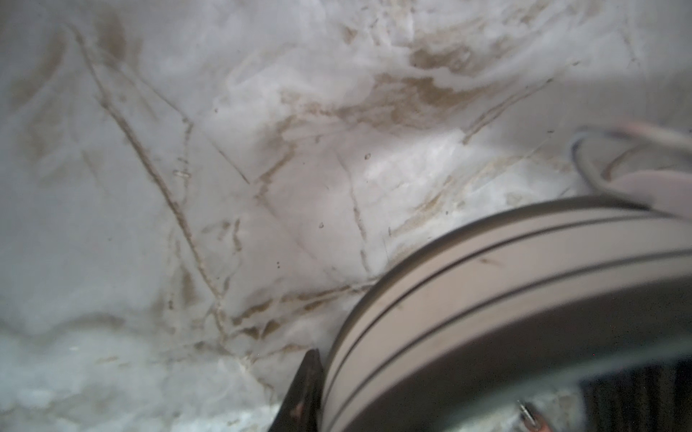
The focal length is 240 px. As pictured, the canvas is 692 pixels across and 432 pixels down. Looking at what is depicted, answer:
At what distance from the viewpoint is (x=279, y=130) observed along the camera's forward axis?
0.280 ft

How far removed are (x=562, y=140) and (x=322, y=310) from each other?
11.4cm

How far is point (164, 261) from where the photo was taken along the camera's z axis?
87mm

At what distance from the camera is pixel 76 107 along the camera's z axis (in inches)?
3.09

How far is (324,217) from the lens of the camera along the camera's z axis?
3.56 inches

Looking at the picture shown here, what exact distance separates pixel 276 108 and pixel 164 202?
0.162ft

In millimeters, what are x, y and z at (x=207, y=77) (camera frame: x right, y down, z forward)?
(-45, -47, 81)

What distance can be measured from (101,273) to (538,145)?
16.9cm

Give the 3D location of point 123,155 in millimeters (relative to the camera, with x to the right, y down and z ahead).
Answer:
(-73, -23, 81)

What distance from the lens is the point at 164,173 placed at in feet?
0.273

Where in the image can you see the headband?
(523, 298)

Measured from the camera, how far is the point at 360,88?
8.6 cm

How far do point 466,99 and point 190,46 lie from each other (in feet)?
0.320

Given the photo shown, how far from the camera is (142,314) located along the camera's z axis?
88 mm

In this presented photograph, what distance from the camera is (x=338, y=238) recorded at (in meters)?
0.092
